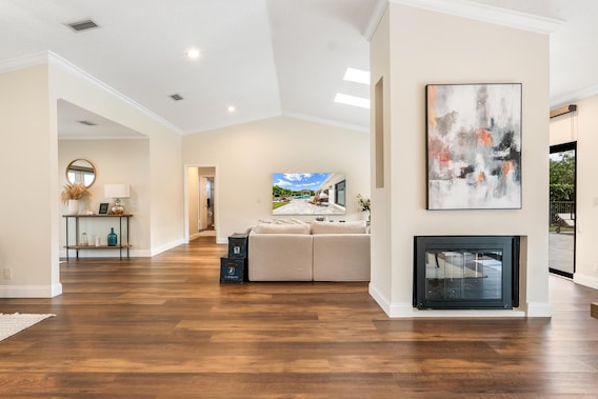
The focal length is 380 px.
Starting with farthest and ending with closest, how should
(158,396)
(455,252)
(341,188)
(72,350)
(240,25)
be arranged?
(341,188) → (240,25) → (455,252) → (72,350) → (158,396)

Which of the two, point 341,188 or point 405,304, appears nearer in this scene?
point 405,304

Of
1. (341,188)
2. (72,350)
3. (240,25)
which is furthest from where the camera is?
(341,188)

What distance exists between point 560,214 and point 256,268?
4.52 metres

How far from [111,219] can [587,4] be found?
789 cm

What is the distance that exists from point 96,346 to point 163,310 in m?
1.01

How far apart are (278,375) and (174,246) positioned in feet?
23.1

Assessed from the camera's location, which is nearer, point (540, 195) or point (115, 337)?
point (115, 337)

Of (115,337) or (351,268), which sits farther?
(351,268)

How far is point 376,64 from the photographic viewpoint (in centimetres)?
421

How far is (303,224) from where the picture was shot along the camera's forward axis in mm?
5593

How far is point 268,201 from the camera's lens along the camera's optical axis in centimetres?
958

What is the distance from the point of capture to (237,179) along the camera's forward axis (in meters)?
9.63

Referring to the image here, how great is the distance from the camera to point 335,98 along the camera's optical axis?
24.9 ft

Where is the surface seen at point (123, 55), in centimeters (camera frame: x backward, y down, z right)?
(-483, -182, -222)

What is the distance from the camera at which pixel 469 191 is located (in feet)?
11.9

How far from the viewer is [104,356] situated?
2717 millimetres

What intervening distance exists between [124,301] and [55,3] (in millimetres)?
3052

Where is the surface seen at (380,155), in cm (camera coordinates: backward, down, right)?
(-430, -49, 91)

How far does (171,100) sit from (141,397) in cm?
591

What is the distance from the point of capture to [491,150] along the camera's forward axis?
11.9 feet

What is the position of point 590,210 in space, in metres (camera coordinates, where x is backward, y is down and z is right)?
(-5.04, 0.14, 3.79)

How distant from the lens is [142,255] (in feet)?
25.0
